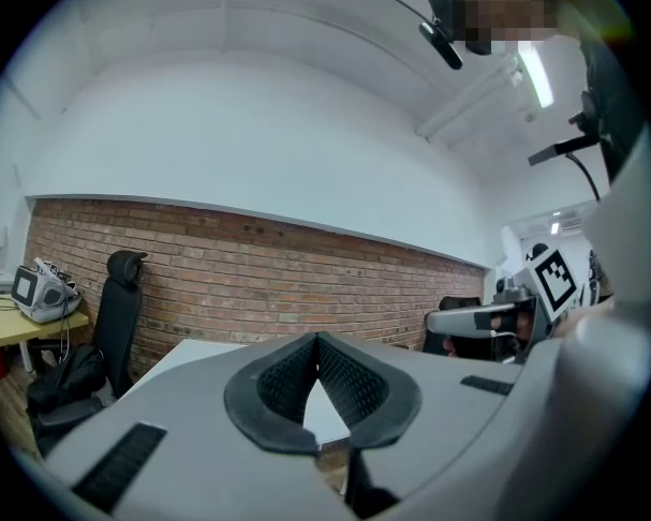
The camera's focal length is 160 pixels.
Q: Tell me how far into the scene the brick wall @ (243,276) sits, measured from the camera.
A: ~77.9 centimetres
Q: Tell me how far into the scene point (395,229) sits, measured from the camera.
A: ~103.9 centimetres
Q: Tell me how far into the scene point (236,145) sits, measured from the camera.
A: ~67.6 centimetres
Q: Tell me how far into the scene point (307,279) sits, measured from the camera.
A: ~91.0 centimetres
